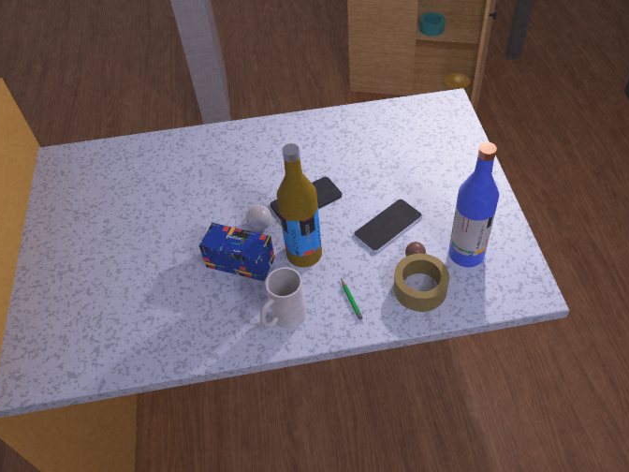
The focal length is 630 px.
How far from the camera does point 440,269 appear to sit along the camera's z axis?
1.226m

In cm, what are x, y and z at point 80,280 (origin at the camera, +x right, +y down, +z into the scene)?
(-48.7, 9.3, 133.0)

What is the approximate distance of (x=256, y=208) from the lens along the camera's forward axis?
1348 mm

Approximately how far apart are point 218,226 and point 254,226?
0.274 ft

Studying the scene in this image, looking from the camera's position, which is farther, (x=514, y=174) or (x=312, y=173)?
(x=514, y=174)

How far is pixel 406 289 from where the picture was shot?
3.943ft

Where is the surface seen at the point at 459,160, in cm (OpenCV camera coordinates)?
(34.5, -18.0, 147.7)

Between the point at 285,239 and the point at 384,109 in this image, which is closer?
the point at 285,239

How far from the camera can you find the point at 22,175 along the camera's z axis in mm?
1476

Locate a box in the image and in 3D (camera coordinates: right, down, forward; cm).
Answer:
[237, 251], at (-15.3, 3.1, 125.4)

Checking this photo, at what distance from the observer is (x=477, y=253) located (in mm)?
1248

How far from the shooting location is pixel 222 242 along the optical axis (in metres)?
1.272

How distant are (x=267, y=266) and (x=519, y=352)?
3.899ft

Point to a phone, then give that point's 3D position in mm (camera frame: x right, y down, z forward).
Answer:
(387, 226), at (160, -21, 1355)

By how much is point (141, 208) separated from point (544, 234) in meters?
1.619

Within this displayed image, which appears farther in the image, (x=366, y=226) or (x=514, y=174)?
(x=514, y=174)

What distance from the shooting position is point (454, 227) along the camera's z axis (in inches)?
48.38

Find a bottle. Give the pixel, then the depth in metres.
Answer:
(475, 211), 1.147 metres

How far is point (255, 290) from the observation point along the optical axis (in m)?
1.283

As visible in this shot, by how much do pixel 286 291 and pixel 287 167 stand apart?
0.853 feet
